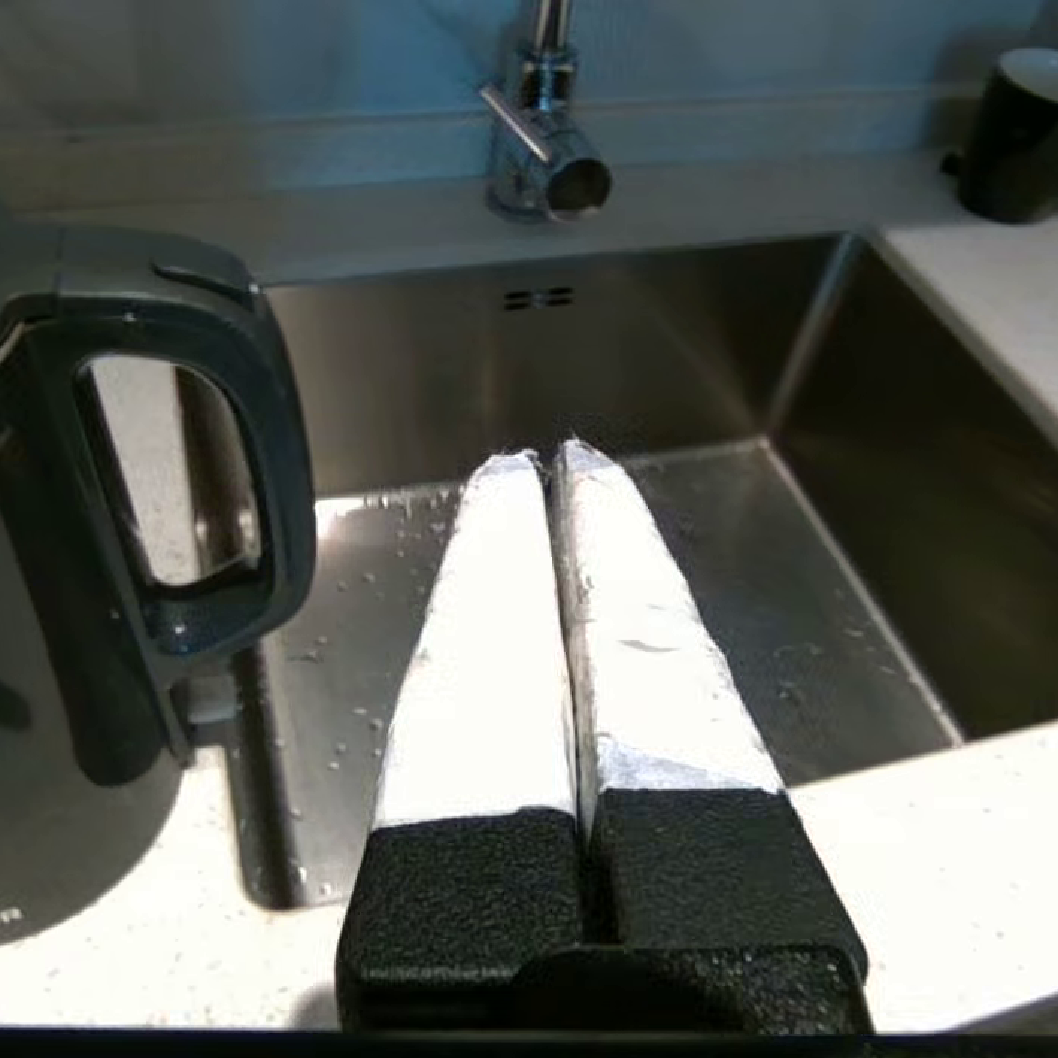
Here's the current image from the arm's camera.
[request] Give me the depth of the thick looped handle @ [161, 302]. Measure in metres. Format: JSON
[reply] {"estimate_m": 0.226}
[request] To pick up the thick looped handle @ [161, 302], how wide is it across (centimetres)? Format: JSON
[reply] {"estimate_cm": 6.4}
